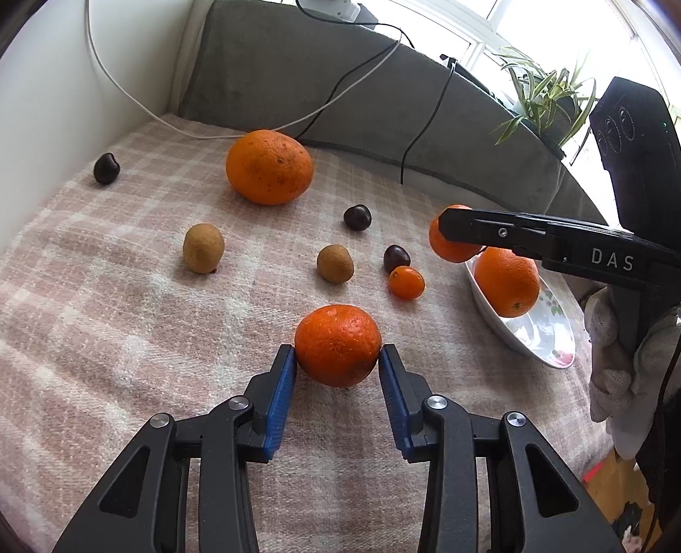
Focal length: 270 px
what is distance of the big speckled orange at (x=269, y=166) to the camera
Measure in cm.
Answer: 18.6 centimeters.
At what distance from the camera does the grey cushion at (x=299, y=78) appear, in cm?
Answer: 28.3 centimeters.
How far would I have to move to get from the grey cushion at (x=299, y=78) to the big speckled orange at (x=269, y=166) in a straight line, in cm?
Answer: 20.5 centimeters.
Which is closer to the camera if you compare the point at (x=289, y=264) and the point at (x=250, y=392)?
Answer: The point at (x=250, y=392).
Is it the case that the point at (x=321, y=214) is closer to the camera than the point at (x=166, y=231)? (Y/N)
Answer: N.
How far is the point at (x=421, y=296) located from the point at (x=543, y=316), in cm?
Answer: 18.1 centimeters.
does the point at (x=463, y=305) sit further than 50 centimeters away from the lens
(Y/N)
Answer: N.
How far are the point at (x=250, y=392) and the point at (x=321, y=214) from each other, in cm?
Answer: 18.3 centimeters.
